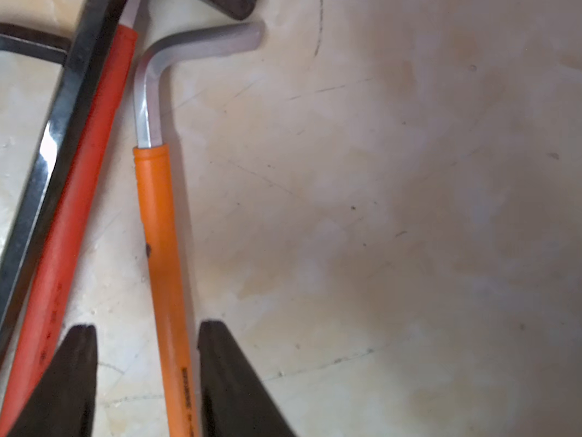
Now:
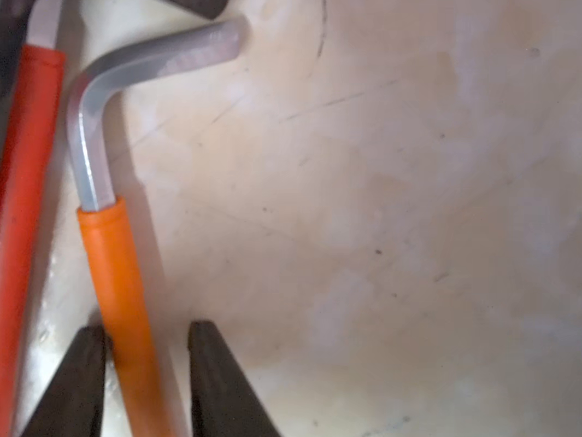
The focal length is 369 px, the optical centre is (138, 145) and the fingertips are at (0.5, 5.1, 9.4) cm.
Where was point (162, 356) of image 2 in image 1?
[184, 274]
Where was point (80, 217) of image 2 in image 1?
[135, 152]
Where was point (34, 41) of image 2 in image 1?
[123, 23]
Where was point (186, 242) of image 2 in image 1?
[208, 186]
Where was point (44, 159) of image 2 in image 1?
[114, 110]
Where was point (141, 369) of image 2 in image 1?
[170, 279]
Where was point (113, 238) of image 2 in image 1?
[158, 170]
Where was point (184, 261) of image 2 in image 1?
[206, 201]
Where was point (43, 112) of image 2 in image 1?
[120, 75]
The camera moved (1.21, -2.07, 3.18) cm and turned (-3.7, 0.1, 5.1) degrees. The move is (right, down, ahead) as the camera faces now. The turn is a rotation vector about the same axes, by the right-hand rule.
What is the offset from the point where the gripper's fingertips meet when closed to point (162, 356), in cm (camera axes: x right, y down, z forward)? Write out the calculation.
Match in image 1: (184, 274)
Lens distortion: small
Without the rotation = (184, 274) rotated by (3.7, -0.1, -5.1) degrees = (192, 243)
Disparity in y = 243 − 356 = -113 px
Pixels from centre = 243 − 145 = 98 px
Depth = (focal length × move down − pixels from centre × move ahead) / disparity = (369 × (-2.07) − 98 × 3.18) / (-113) = (-763.83 − 311.64) / (-113) = -1075.47 / (-113) = 9.5 cm
Right of the camera ≈ 0.6 cm
Down from the camera ≈ 5.1 cm
Offset = (right, down, depth) − fingertips = (0.6, 5.1, 9.5) − (0.5, 5.1, 9.4) = (0.1, 0.0, 0.1) cm
Would the fingertips close on that exact spot? yes
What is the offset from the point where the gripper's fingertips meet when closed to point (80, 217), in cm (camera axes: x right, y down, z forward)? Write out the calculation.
Match in image 1: (135, 152)
Lens distortion: small
Without the rotation = (135, 152) rotated by (3.7, -0.1, -5.1) degrees = (134, 128)
Disparity in y = 128 − 217 = -89 px
Pixels from centre = 128 − 145 = -17 px
Depth = (focal length × move down − pixels from centre × move ahead) / disparity = (369 × (-2.07) − (-17) × 3.18) / (-89) = (-763.83 − (-54.06)) / (-89) = -709.77 / (-89) = 8.0 cm
Right of the camera ≈ -1.3 cm
Down from the camera ≈ 1.4 cm
Offset = (right, down, depth) − fingertips = (-1.3, 1.4, 8.0) − (0.5, 5.1, 9.4) = (-1.8, -3.7, -1.4) cm
Would the fingertips close on that exact spot? no
